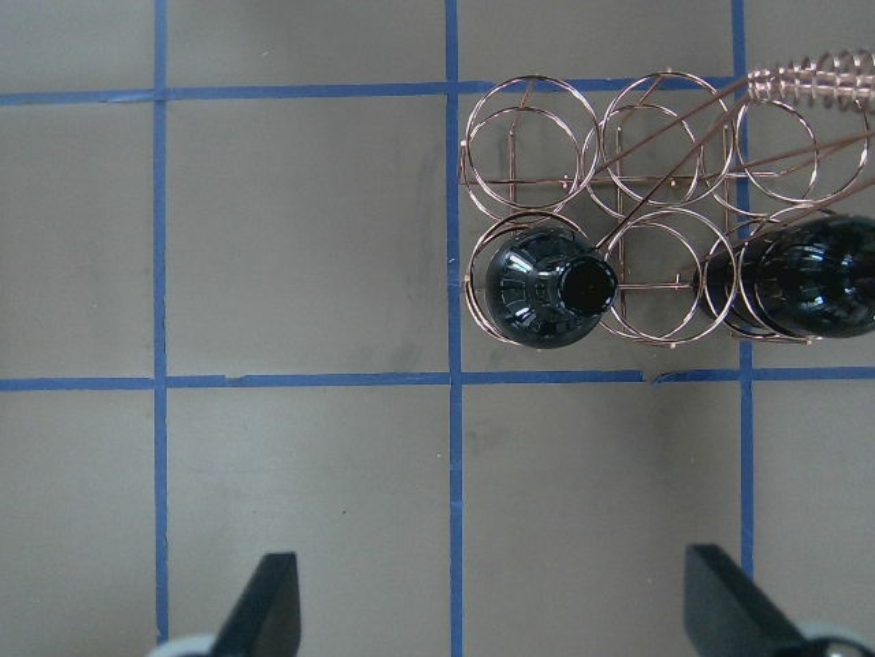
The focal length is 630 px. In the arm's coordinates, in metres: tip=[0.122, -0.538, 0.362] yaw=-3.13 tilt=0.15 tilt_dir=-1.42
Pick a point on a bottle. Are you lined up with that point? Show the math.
Bottle: at (551, 286)
Going straight down, the gripper lands at: (467, 423)
Offset right in the picture ≈ 0.035 m
Offset up in the picture ≈ 0.083 m
Picture right, in the arm's axes = (cos(yaw), sin(yaw)) = (cos(-3.13), sin(-3.13)) = (-1.000, -0.012)
Picture up, in the arm's axes = (-sin(yaw), cos(yaw)) = (0.012, -1.000)
Move = offset right · picture right + offset up · picture up = 0.035 · (-1.000, -0.012) + 0.083 · (0.012, -1.000) = (-0.034, -0.083) m
Target = tip + move = (0.122, -0.538) + (-0.034, -0.083) = (0.088, -0.621) m
Length of the move = √((-0.034)² + (-0.083)²) = 0.090 m
Lined up (within 0.02 m)? 0.090 ≥ 0.02, so no
